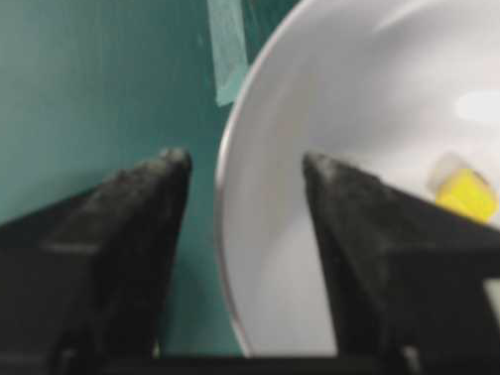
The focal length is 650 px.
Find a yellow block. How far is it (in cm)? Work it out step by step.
Location: (464, 193)
Edges: (444, 182), (497, 205)
Span in pixels = √((497 − 444)² + (205 − 182)²) = 58 px
Actual span ≈ 1.8 cm
Depth = focal length × actual span ÷ span in pixels = 650 × 1.8 ÷ 58 = 20.2 cm
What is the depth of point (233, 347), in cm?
22.3
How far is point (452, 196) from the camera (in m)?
0.21
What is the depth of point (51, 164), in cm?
22.4
